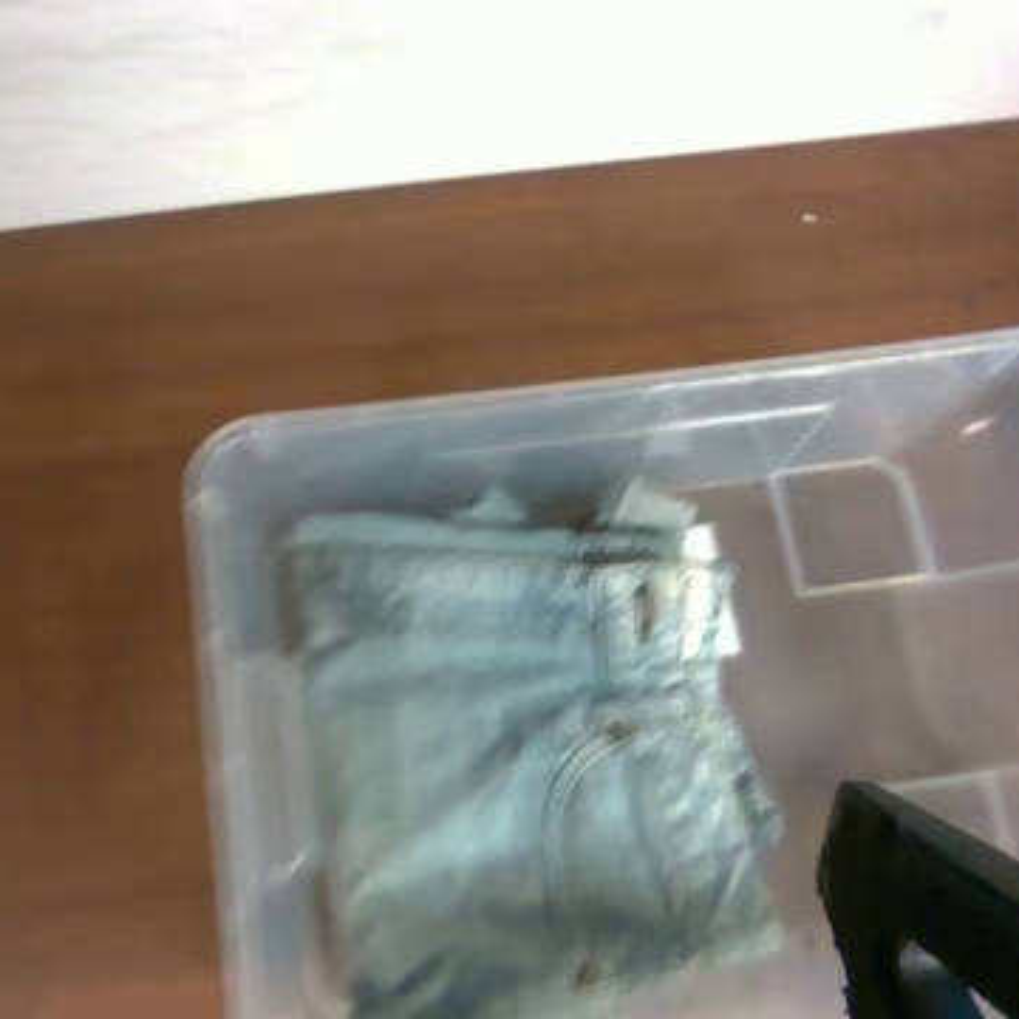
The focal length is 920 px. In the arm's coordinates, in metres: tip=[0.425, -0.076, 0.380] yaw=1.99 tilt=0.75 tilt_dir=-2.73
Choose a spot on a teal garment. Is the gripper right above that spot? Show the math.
Teal garment: at (547, 819)
Going straight down, the gripper lands at: (377, 799)
Offset right in the picture: about 0.077 m
Offset up in the picture: about -0.008 m
Picture right, in the arm's axes = (cos(yaw), sin(yaw)) = (cos(1.99), sin(1.99)) = (-0.407, 0.913)
Picture up, in the arm's axes = (-sin(yaw), cos(yaw)) = (-0.913, -0.407)
Move = offset right * picture right + offset up * picture up = 0.077 * (-0.407, 0.913) + (-0.008) * (-0.913, -0.407) = (-0.024, 0.074) m
New position = tip + move = (0.425, -0.076) + (-0.024, 0.074) = (0.401, -0.002) m
Length of the move = sqrt((-0.024)^2 + 0.074^2) = 0.078 m
Lined up (within 0.02 m)? 0.078 >= 0.02, so no
